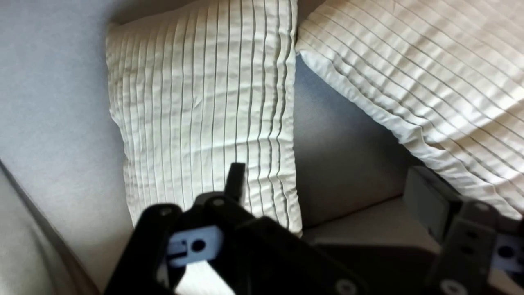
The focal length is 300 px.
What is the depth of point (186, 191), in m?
0.366
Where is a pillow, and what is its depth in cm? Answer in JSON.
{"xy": [201, 57], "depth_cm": 35.1}
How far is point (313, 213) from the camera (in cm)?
51.5
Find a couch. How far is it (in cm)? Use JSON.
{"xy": [60, 139], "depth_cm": 51.2}
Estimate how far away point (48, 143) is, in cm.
51.5
